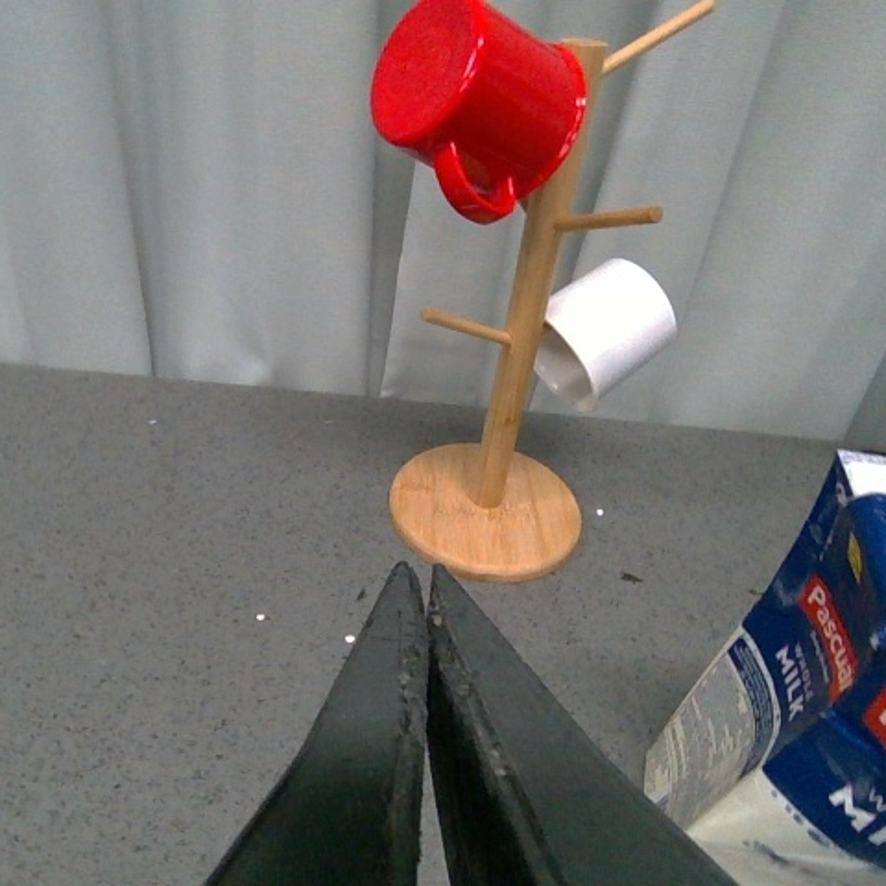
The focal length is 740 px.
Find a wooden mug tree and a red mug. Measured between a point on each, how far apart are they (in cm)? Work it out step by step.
Wooden mug tree: pixel (508, 368), depth: about 43.3 cm
Red mug: pixel (473, 91), depth: about 29.6 cm
Offset across the image: about 10.6 cm
Depth offset = 43.3 - 29.6 = 13.7 cm
Distance = sqrt(offset across the image^2 + depth offset^2) = sqrt(10.6^2 + 13.7^2) = 17.3 cm
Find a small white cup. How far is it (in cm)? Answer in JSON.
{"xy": [602, 333], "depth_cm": 41.5}
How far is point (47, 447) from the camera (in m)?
0.550
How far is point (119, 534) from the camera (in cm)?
47.7
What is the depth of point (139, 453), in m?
0.549
